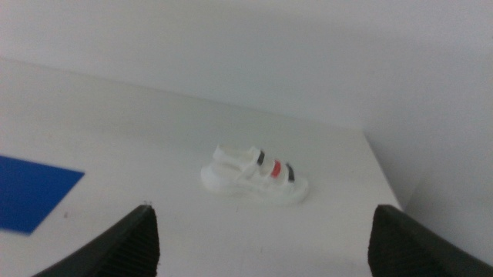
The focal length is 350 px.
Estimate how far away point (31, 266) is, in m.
0.278
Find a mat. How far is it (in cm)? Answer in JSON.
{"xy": [31, 191], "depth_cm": 34.9}
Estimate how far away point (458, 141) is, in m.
0.620
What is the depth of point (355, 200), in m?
0.443
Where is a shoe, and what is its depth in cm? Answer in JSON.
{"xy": [254, 177], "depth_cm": 40.9}
